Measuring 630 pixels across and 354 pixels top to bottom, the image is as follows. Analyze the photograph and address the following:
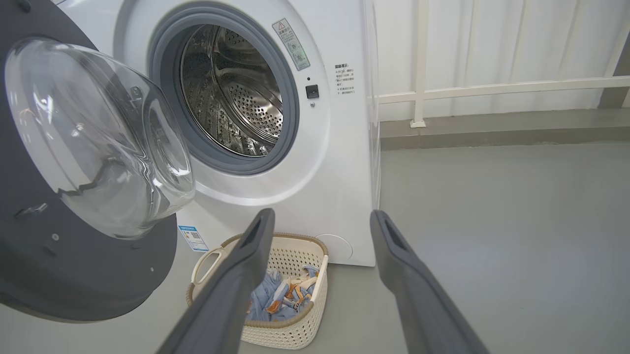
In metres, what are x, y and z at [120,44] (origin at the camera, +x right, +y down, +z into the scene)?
(-0.377, -0.257, 0.461)

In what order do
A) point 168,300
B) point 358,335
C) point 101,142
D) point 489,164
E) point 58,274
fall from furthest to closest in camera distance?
point 489,164
point 168,300
point 358,335
point 101,142
point 58,274

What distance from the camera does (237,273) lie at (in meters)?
0.068

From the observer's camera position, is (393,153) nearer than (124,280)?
No

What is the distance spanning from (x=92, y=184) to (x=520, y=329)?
72.1 cm

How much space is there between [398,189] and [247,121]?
0.599 meters

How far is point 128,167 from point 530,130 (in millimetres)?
1399

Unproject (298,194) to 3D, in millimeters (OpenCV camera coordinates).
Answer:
(-33, 44, 541)

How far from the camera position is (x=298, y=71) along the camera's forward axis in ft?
1.357

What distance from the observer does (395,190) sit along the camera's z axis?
3.016ft

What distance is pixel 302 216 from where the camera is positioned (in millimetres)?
572

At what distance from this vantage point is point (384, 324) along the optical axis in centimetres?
50.0

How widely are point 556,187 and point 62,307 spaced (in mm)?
1198

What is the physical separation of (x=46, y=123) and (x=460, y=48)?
129.6 cm

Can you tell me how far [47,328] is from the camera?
60.9 cm

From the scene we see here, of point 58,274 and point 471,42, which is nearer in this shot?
point 58,274

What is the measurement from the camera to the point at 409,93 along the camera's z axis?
1123 millimetres

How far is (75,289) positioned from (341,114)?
15.84 inches

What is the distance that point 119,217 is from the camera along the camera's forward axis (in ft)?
0.952

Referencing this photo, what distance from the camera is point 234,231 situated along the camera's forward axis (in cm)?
66.7

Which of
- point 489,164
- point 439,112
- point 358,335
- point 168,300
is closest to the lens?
point 358,335

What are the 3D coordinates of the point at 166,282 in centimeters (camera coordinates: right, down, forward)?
(-42.7, 31.4, 69.8)

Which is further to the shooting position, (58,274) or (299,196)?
(299,196)
